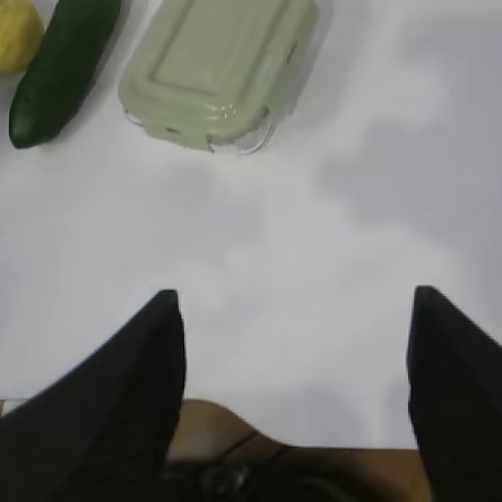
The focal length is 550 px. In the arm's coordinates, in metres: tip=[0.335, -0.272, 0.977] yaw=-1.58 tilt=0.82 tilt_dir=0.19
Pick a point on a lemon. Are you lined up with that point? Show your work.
Lemon: pixel (7, 33)
Going straight down, the gripper lands at: (362, 389)
Gap right in the picture ≈ -0.255 m
Gap up in the picture ≈ 0.266 m
Picture right, in the arm's axes = (cos(yaw), sin(yaw)) = (cos(-1.58), sin(-1.58)) = (-0.009, -1.000)
Picture up, in the arm's axes = (-sin(yaw), cos(yaw)) = (1.000, -0.009)
Move = gap right × picture right + gap up × picture up = -0.255 × (-0.009, -1.000) + 0.266 × (1.000, -0.009) = (0.268, 0.253) m
Goal = tip + move = (0.335, -0.272) + (0.268, 0.253) = (0.603, -0.019) m
Length of the move = √(0.268² + 0.253²) = 0.369 m
Lined up (within 0.02 m)? 0.369 ≥ 0.02, so no
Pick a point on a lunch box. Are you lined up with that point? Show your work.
Lunch box: pixel (223, 50)
Going straight down, the gripper lands at: (362, 389)
Gap right in the picture ≈ -0.074 m
Gap up in the picture ≈ 0.203 m
Picture right, in the arm's axes = (cos(yaw), sin(yaw)) = (cos(-1.58), sin(-1.58)) = (-0.009, -1.000)
Picture up, in the arm's axes = (-sin(yaw), cos(yaw)) = (1.000, -0.009)
Move = gap right × picture right + gap up × picture up = -0.074 × (-0.009, -1.000) + 0.203 × (1.000, -0.009) = (0.204, 0.072) m
Goal = tip + move = (0.335, -0.272) + (0.204, 0.072) = (0.539, -0.200) m
Length of the move = √(0.204² + 0.072²) = 0.216 m
Lined up (within 0.02 m)? 0.216 ≥ 0.02, so no
